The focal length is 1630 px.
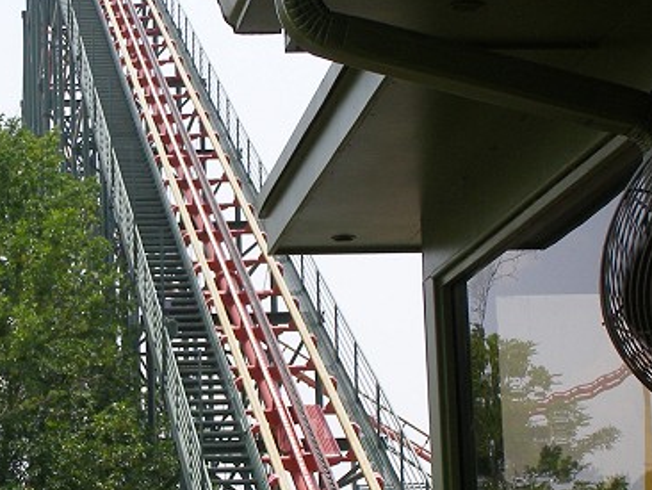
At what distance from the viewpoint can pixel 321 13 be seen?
4.17m

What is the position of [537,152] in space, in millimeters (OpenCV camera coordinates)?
(689, -303, 5390)

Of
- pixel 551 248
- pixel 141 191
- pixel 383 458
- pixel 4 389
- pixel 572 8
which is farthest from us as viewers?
pixel 141 191

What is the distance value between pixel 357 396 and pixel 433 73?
1645 cm

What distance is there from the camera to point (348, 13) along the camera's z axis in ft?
14.7

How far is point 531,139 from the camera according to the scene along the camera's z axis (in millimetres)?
5441

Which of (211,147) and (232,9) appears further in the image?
(211,147)

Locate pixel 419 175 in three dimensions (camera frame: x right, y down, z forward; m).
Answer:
(0.35, -0.26, 6.24)

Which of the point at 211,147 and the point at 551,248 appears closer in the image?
the point at 551,248

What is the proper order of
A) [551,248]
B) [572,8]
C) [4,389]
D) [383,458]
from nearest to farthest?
1. [572,8]
2. [551,248]
3. [383,458]
4. [4,389]

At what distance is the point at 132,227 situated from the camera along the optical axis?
74.6 ft

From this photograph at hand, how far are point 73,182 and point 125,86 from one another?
332cm

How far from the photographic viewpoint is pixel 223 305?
21.7 m

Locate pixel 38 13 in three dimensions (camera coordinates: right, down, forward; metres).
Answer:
(-6.34, -5.11, 35.78)

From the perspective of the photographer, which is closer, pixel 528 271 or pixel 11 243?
pixel 528 271

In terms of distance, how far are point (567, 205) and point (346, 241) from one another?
2.39m

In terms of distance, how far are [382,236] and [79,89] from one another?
81.7 feet

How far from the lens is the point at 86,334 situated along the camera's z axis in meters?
23.4

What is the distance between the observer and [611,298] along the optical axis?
11.7 ft

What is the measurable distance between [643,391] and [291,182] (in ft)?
8.13

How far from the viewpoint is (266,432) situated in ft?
62.4

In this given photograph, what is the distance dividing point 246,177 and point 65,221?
3.08 metres

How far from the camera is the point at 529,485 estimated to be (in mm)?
5496
